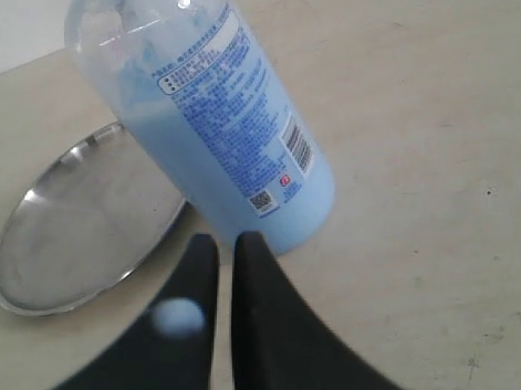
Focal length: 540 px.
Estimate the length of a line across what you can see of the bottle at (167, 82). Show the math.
Real span ~ 7.4 cm
Endpoints: (120, 119), (245, 22)
Span in pixels = sqrt((245 - 120)**2 + (119 - 22)**2) = 158 px
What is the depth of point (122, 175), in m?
0.433
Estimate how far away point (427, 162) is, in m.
0.304
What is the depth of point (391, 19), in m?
0.423
